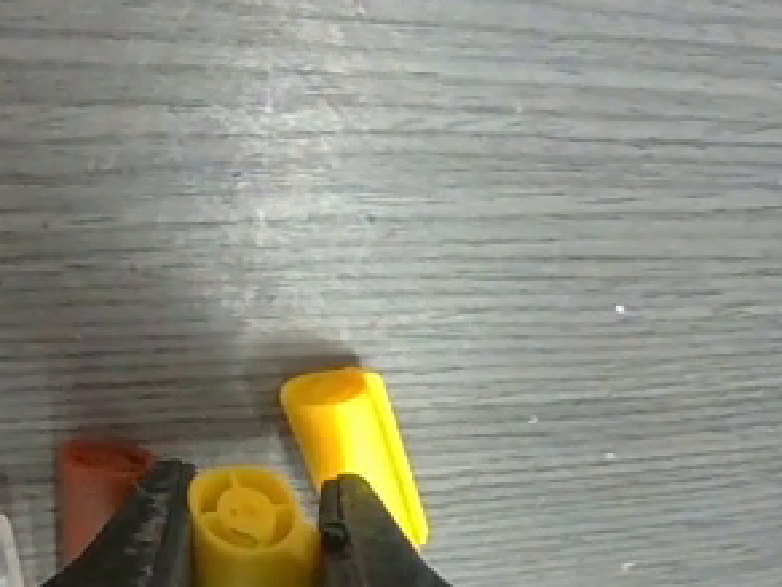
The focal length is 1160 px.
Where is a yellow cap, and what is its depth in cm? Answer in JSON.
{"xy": [338, 406], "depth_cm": 15.1}
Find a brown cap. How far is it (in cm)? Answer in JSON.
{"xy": [100, 465], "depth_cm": 14.7}
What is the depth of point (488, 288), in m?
0.16
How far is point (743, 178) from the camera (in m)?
0.17
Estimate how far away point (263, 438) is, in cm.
16.1
